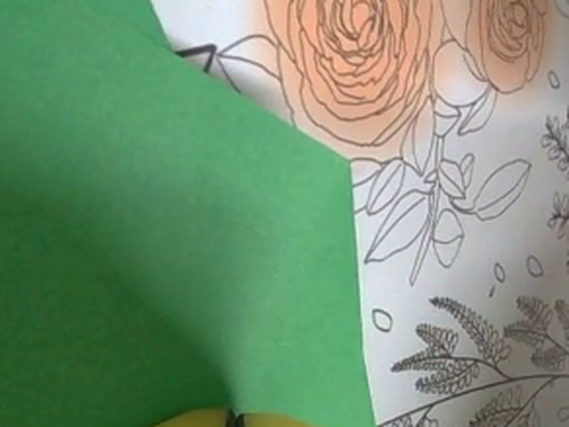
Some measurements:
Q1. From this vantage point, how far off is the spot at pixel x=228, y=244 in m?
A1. About 0.088m

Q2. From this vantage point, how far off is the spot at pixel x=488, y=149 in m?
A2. About 0.138m

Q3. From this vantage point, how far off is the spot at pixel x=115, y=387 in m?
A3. About 0.080m

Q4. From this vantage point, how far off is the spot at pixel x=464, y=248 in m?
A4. About 0.136m

